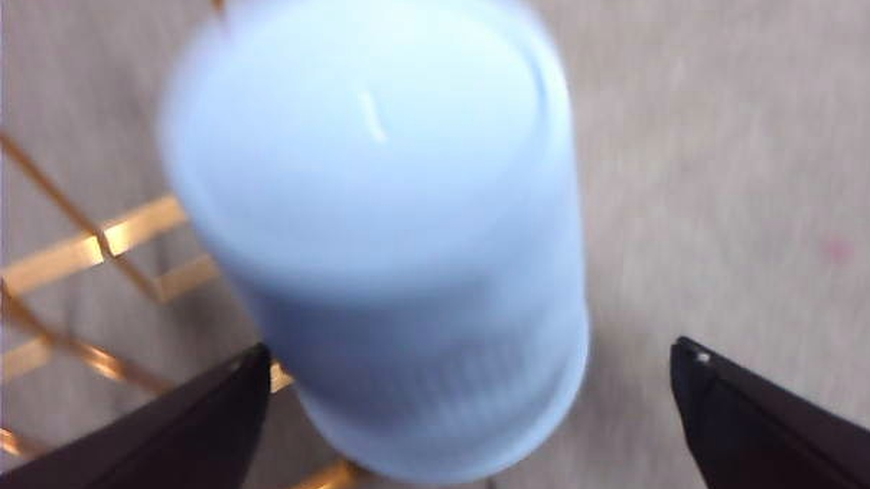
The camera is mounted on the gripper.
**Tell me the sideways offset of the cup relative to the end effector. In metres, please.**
Probably 0.010 m to the left.

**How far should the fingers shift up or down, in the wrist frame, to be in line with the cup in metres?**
About 0.046 m up.

